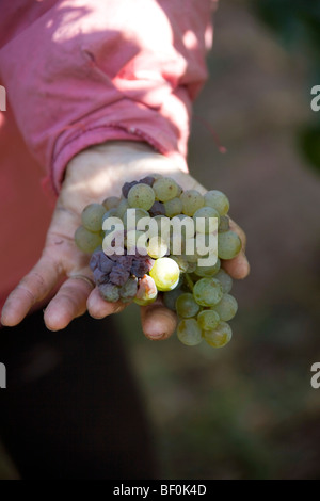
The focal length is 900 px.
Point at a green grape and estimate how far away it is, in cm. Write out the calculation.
Location: (165, 274)
Opposite edges: (162, 258), (168, 290)
Size in the image = sqrt((168 - 162)^2 + (290 - 258)^2) = 33 px
Real size: about 1.5 cm
Distance = focal length * real size / size in the image = 900 * 1.5 / 33 = 40.9 cm
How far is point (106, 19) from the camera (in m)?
0.476
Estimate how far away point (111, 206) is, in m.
0.449
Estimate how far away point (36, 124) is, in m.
0.486
